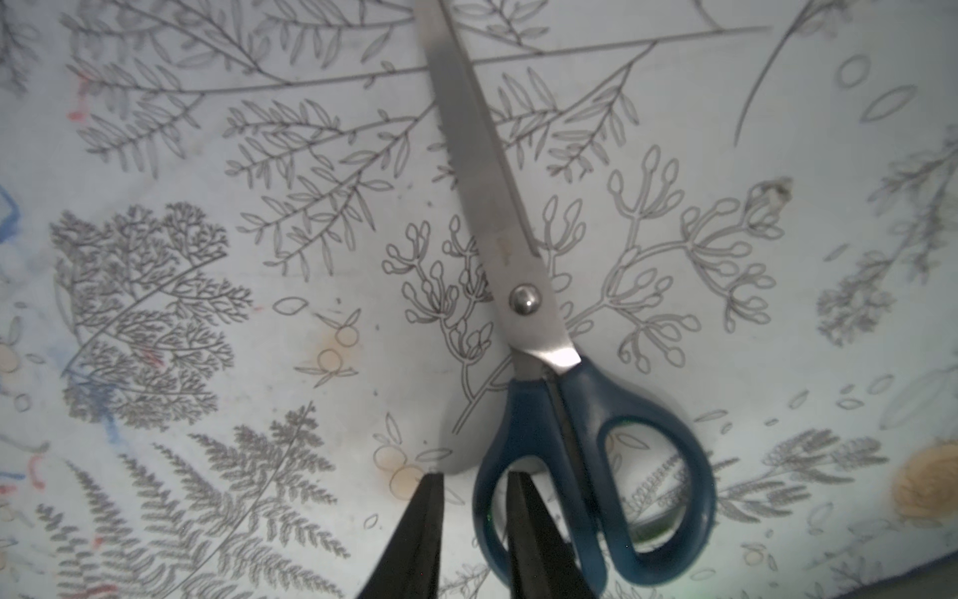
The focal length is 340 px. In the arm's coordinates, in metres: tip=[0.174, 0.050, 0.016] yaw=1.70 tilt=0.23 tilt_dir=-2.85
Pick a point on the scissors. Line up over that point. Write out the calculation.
Scissors: pixel (597, 404)
Going straight down, the gripper lands at: (476, 487)
Error right in the image ≈ 0.031 m
Error up in the image ≈ 0.027 m
Image right, in the arm's axes = (cos(yaw), sin(yaw)) = (cos(1.70), sin(1.70)) = (-0.129, 0.992)
Image up, in the arm's axes = (-sin(yaw), cos(yaw)) = (-0.992, -0.129)
Move = error right * image right + error up * image up = 0.031 * (-0.129, 0.992) + 0.027 * (-0.992, -0.129) = (-0.031, 0.027) m
Goal = tip + move = (0.174, 0.050) + (-0.031, 0.027) = (0.143, 0.077) m
Length of the move = sqrt((-0.031)^2 + 0.027^2) = 0.041 m
Lined up to begin with (within 0.02 m)? 0.041 >= 0.02, so no
